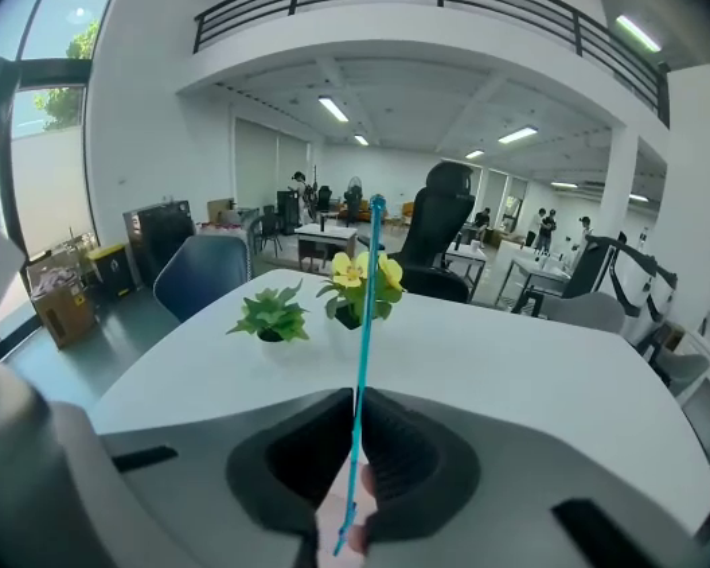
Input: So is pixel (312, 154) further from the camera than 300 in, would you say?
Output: no
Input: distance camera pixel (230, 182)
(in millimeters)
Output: roughly 3082 mm
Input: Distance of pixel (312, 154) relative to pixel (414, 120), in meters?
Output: roughly 2.863 m
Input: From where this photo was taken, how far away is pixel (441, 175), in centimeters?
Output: roughly 91.5 cm
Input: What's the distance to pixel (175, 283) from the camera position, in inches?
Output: roughly 23.1 in
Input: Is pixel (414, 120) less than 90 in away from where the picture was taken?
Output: no
